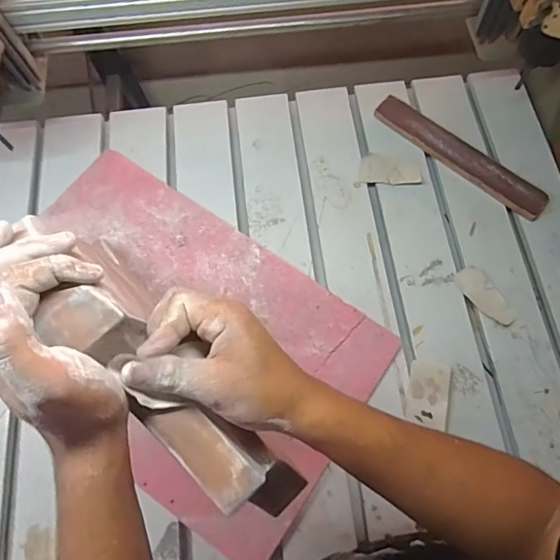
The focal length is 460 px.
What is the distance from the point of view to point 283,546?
56.2 cm

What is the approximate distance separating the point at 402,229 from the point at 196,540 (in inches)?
19.25

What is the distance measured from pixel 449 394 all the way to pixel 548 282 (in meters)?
0.226

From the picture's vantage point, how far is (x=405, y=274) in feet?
2.151

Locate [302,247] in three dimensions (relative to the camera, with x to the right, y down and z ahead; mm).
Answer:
(35, -49, 681)

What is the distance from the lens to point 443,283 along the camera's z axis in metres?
0.647

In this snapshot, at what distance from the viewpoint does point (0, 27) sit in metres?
0.573

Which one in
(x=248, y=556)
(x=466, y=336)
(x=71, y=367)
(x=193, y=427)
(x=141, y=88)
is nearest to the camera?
(x=71, y=367)

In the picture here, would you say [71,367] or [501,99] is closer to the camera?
[71,367]

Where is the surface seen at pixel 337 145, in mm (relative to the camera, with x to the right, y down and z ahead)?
(94, -220, 733)

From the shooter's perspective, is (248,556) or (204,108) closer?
(248,556)

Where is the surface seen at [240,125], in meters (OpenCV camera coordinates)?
(-0.063, -0.257, 0.756)

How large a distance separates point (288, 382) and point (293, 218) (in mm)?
413

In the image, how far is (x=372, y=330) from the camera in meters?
0.621

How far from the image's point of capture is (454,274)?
2.120 ft

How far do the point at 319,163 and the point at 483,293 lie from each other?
0.320m

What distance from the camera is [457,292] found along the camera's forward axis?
2.100ft

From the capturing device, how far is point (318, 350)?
61.8cm

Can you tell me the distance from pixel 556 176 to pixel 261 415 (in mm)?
631

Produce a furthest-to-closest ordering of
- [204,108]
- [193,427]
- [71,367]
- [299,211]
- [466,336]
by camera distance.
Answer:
[204,108]
[299,211]
[466,336]
[193,427]
[71,367]

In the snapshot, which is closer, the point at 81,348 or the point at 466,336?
the point at 81,348

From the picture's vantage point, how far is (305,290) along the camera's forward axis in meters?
0.650

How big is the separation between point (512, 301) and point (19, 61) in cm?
73.6
